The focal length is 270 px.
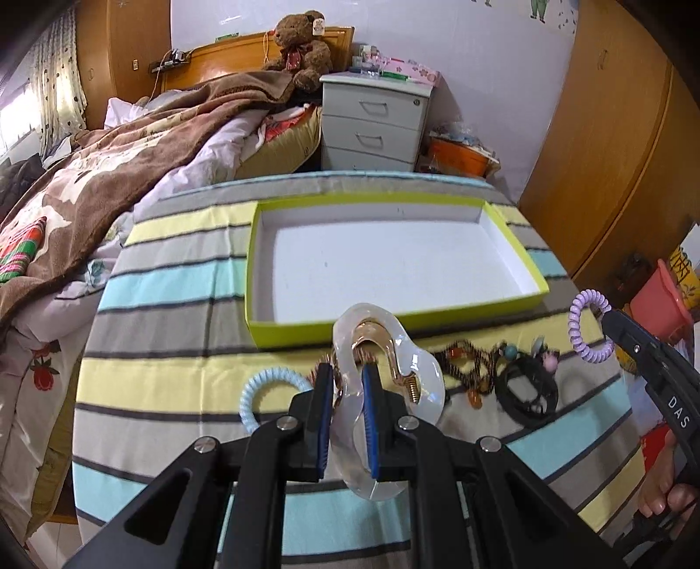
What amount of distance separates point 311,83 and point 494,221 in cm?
94.1

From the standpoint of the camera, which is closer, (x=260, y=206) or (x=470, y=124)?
(x=260, y=206)

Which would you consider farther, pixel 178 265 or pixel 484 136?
pixel 484 136

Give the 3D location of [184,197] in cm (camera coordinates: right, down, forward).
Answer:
(-23.4, -15.1, 31.9)

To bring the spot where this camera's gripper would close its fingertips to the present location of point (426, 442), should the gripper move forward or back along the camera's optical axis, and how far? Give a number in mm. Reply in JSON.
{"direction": "back", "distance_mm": 63}

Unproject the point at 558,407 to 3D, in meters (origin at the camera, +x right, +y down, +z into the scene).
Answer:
(0.195, 0.098, 0.175)

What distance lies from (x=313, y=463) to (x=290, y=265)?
202mm

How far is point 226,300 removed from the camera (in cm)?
21.9

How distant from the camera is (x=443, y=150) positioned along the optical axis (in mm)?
1010

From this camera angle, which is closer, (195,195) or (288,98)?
(195,195)

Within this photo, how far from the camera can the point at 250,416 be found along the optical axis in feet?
0.525

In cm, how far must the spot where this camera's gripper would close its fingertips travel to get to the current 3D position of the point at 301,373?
6.8

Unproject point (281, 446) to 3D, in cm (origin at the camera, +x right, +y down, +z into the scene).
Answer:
(-1.8, 4.1, 6.7)

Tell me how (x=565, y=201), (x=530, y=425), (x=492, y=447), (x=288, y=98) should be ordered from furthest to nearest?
(x=288, y=98) → (x=565, y=201) → (x=530, y=425) → (x=492, y=447)

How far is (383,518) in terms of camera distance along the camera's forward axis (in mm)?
129

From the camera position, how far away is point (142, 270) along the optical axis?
233mm

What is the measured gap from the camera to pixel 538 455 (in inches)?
5.93

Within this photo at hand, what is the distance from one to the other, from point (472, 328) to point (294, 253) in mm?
180

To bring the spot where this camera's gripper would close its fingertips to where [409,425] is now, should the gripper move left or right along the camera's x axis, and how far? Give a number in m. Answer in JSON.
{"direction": "right", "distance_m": 0.020}

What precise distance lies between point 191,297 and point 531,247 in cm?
41.6

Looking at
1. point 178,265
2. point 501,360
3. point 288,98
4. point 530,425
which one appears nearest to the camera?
point 530,425

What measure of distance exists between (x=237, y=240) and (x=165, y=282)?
0.294ft

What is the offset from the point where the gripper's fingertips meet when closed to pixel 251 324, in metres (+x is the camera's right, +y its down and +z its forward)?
(-0.062, -0.020, 0.040)

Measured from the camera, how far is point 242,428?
159 mm

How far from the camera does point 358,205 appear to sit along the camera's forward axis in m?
0.280

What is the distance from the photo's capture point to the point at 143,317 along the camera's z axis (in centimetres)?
20.0

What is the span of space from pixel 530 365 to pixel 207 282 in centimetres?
30.1
